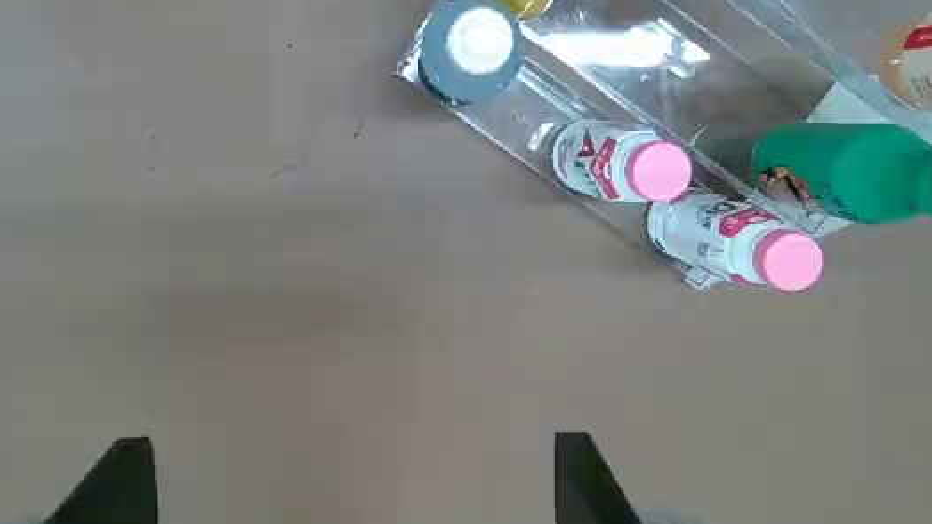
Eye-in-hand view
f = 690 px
From the camera's view, which way would the cap seen at (785, 258) have to be slid to move it toward the gripper, right or left? Left
If you guide a person sharing the camera's view toward the cap seen at (785, 258) by clock directions, with 12 straight ahead, is it closer to 3 o'clock or 9 o'clock? 3 o'clock
